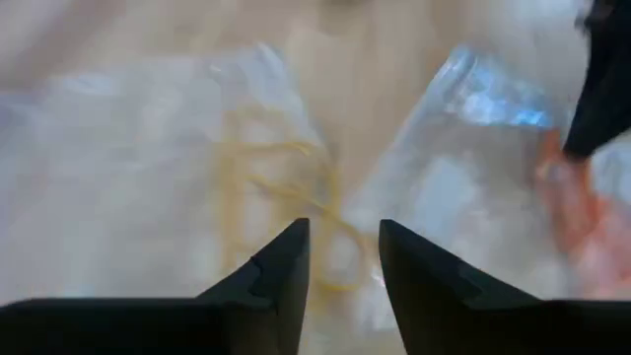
From the lens, the point at (x=63, y=198) is about 13.6 cm away.
The z-distance from the camera to the point at (x=160, y=34) is 18.9 cm.
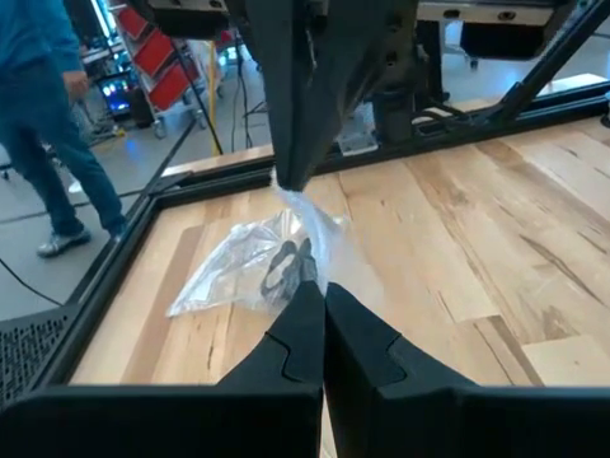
From the lens, the point at (x=149, y=337) is about 37.3 cm away.
The z-distance from the camera to the point at (x=317, y=140) is 15.8 cm.
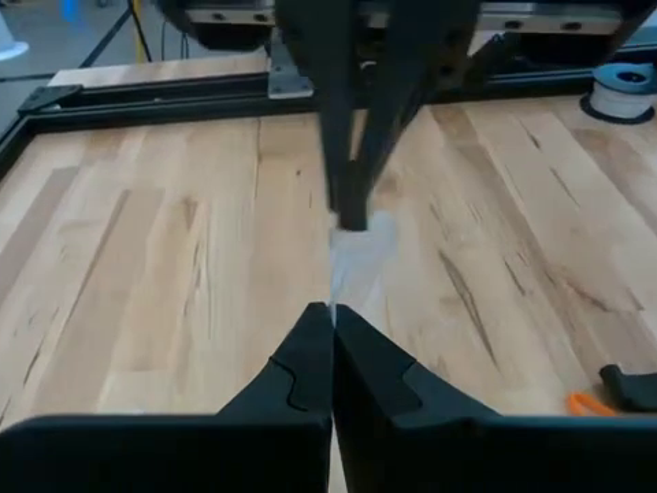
From the lens, the point at (x=289, y=218) is about 37.9 cm away.
The z-distance from the camera to the point at (x=134, y=208) is 39.3 cm.
